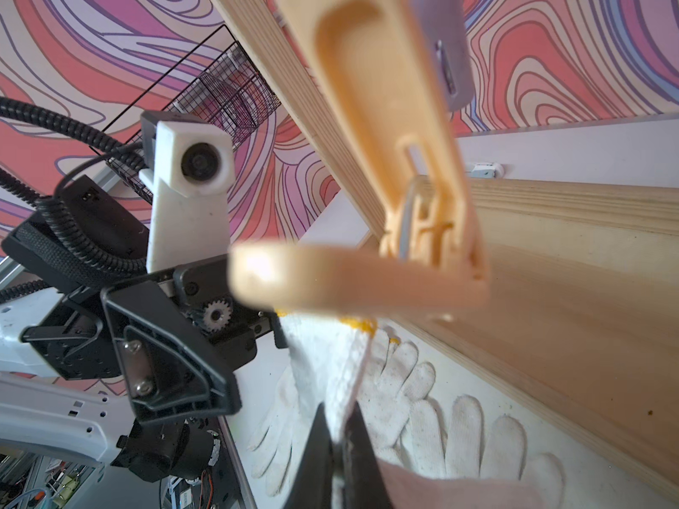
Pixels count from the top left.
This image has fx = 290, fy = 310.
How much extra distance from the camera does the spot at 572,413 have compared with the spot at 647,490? 46 millimeters.
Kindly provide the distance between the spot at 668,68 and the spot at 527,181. 220 millimeters.
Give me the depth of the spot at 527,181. 396 millimeters.
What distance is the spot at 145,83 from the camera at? 569 millimeters.
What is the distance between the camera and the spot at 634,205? 312 millimeters.
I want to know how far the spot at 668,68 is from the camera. 374 millimeters.
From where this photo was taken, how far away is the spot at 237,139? 677 millimeters.
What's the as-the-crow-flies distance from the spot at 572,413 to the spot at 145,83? 813 millimeters.
